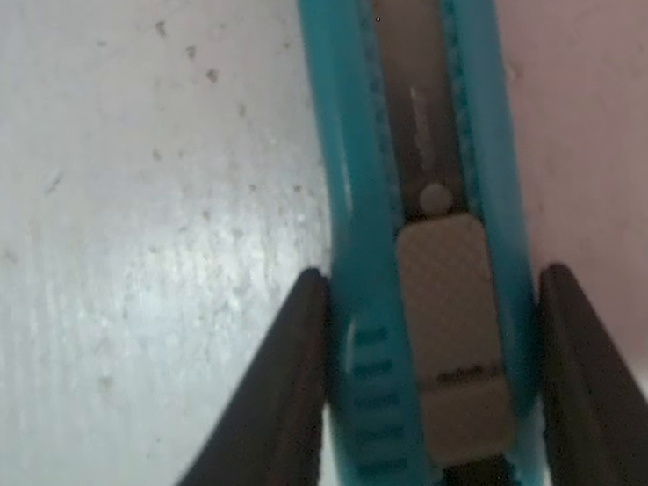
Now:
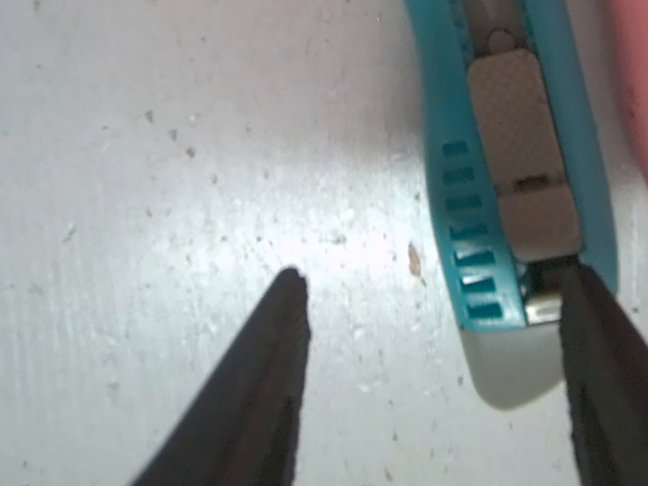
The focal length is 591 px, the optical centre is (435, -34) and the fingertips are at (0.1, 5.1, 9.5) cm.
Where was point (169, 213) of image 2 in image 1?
[183, 155]
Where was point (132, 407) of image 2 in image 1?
[128, 407]
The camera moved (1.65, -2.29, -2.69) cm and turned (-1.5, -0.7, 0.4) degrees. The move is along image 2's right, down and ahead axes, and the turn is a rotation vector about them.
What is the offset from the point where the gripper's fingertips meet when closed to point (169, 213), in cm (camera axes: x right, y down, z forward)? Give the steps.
In image 1: (183, 155)
Lens distortion: small, but non-square pixels can throw off triangulation
Depth by eye ≈ 13.2 cm
Right of the camera ≈ -5.9 cm
Down from the camera ≈ 5.2 cm
From the fingertips = (right, down, depth) - fingertips = (-5.9, 5.2, 13.2) - (0.1, 5.1, 9.5) = (-6.0, 0.1, 3.7) cm
Between the fingers? no
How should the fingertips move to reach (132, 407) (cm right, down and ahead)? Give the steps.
In image 1: (128, 407)
Lens distortion: small, but non-square pixels can throw off triangulation
Depth by eye ≈ 14.0 cm
Right of the camera ≈ -7.2 cm
Down from the camera ≈ 9.8 cm
From the fingertips = (right, down, depth) - fingertips = (-7.2, 9.8, 14.0) - (0.1, 5.1, 9.5) = (-7.3, 4.7, 4.5) cm
Between the fingers? no
